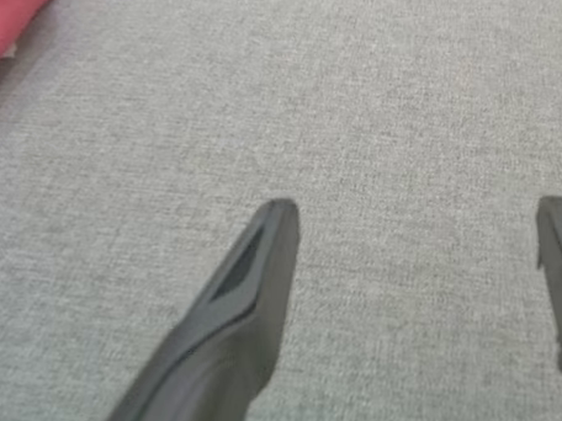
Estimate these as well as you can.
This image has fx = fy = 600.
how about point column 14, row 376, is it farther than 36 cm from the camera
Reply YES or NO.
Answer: NO
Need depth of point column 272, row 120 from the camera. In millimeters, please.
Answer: roughly 206 mm
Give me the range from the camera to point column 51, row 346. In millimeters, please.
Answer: roughly 157 mm
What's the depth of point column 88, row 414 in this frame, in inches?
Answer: roughly 5.7 in
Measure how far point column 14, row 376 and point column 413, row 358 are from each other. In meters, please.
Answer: roughly 0.091 m
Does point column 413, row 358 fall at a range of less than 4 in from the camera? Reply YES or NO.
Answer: NO
